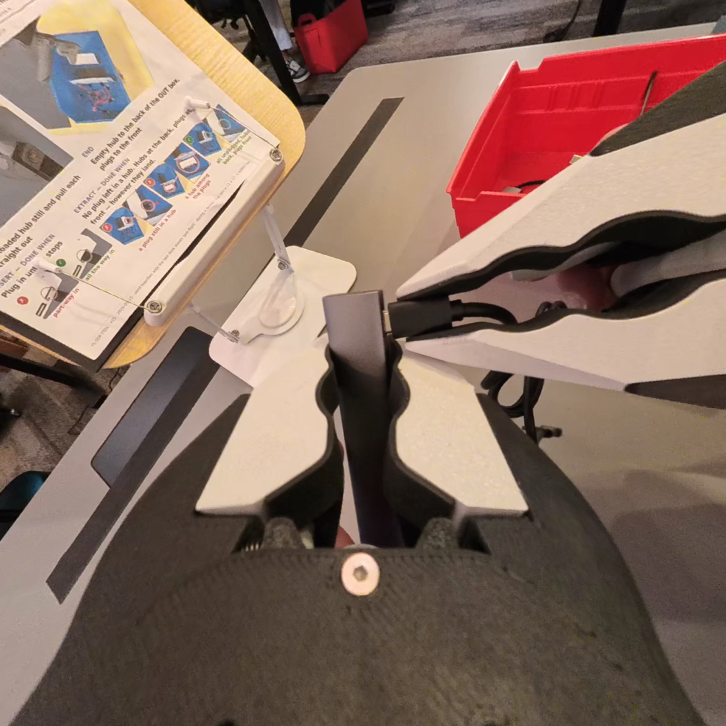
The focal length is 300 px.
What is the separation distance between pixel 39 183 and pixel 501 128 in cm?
48.6

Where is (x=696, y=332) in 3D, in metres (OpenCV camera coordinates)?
(0.087, -0.008, 0.079)

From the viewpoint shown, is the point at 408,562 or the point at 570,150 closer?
the point at 408,562

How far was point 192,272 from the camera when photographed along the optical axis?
10.90 inches

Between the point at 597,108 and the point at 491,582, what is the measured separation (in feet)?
1.71

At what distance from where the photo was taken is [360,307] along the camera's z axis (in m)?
0.10

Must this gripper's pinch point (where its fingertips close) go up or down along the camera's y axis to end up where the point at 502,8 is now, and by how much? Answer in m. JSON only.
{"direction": "up", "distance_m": 2.156}

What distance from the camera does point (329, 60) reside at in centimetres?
213.0

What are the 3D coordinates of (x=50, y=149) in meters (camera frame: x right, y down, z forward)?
(-0.260, -0.177, 0.253)

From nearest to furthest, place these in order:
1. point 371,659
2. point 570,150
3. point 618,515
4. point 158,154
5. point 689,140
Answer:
1. point 371,659
2. point 689,140
3. point 618,515
4. point 158,154
5. point 570,150

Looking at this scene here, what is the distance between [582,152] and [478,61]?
0.33 metres

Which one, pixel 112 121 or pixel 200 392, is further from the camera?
pixel 200 392

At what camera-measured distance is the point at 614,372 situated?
0.09 metres

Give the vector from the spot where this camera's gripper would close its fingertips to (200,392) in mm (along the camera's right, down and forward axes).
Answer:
(-241, 54, 308)

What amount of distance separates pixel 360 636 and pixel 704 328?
10.6 cm

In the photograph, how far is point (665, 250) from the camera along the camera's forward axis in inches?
4.03

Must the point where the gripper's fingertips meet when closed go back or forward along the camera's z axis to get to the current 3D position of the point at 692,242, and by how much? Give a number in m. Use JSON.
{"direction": "back", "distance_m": 0.054}

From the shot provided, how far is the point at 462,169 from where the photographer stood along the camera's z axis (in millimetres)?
326

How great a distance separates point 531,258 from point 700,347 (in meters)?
0.05

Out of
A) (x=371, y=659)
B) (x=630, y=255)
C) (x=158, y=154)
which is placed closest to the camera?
(x=371, y=659)

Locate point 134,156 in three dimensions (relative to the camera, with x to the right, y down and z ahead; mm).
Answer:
(-207, -187, 276)

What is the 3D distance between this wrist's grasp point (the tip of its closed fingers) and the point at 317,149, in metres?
0.63

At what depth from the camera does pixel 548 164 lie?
1.346 feet

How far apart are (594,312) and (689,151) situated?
0.04m

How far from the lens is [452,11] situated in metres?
2.03

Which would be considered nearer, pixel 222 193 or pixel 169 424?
pixel 222 193

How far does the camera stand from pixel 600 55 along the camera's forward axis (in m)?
0.32
